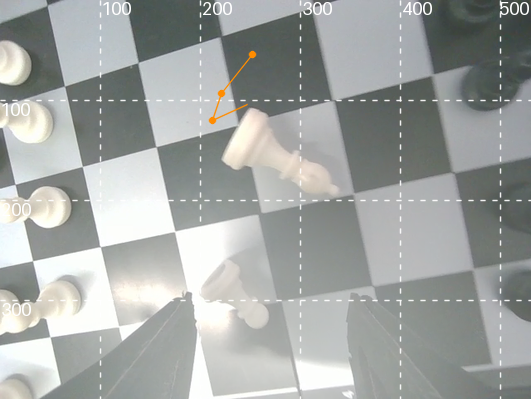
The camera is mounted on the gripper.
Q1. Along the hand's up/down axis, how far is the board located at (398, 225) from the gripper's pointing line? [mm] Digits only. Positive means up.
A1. 18

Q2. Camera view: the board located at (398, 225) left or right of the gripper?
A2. right

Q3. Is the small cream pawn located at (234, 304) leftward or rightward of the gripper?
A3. left

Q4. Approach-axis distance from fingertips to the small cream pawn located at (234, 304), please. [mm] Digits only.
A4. 10

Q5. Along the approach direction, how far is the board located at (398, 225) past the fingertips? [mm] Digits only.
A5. 20

